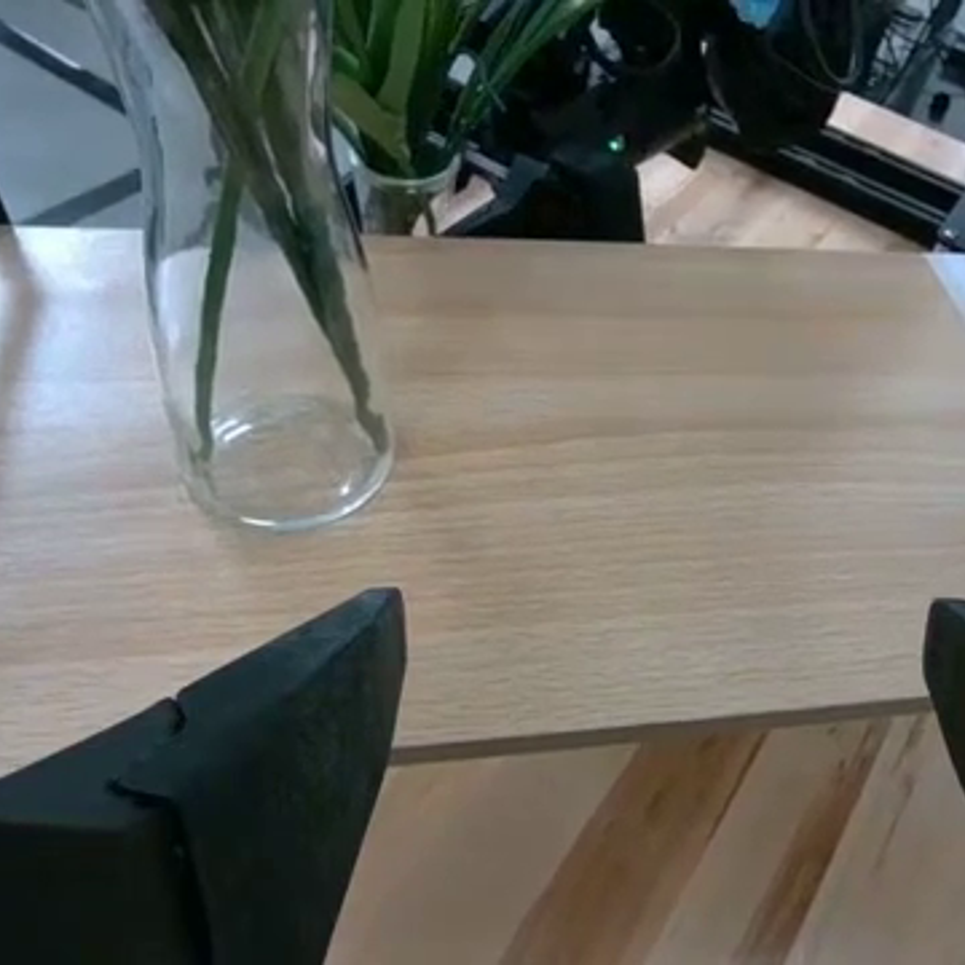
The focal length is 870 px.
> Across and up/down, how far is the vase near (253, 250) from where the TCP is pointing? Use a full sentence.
To line the gripper up with the vase near (253, 250), it should move 3.4 inches left and 1.6 inches up.
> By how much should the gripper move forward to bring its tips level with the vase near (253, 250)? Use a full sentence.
The along-axis distance from the fingertips to the vase near (253, 250) works out to 3.8 inches.
